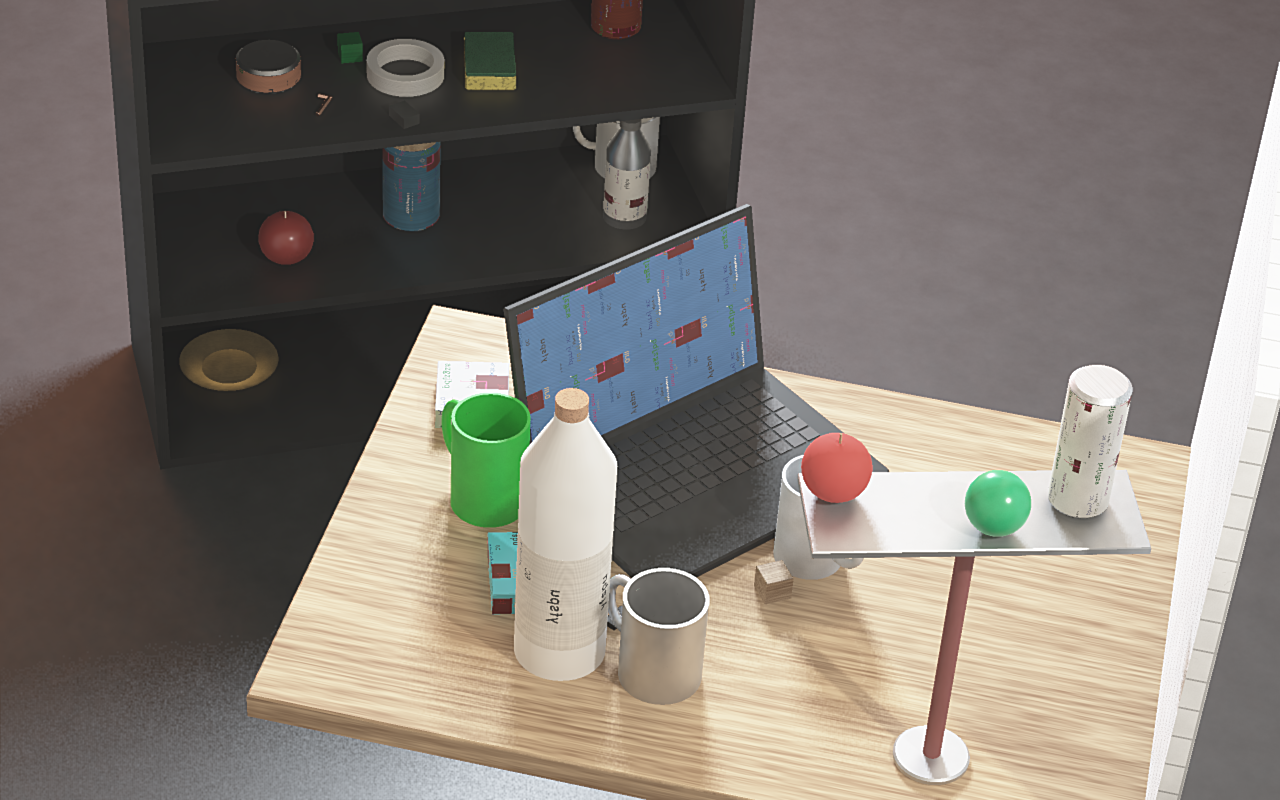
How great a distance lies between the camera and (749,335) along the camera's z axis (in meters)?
3.072

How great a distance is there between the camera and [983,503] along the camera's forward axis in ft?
7.980

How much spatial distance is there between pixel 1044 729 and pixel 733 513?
1.304ft

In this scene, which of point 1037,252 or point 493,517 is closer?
point 493,517

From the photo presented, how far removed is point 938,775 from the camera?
266.2 centimetres

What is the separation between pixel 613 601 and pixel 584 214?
1.392 metres

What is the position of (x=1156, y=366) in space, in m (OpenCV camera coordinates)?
(0.768, -0.050, 4.302)

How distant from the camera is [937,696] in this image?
8.619 feet

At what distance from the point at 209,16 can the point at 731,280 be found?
1170mm

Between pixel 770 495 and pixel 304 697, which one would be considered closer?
pixel 304 697

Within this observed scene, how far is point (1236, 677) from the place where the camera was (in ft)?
12.479

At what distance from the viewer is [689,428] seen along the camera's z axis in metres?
3.015

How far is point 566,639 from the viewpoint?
8.877ft

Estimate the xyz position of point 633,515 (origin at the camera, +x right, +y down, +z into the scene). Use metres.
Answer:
(-0.007, 0.116, 2.907)

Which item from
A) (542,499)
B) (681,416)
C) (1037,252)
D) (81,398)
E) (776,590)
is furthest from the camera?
(1037,252)

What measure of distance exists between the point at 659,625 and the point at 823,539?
0.266 meters

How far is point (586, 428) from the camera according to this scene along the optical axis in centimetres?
258.7

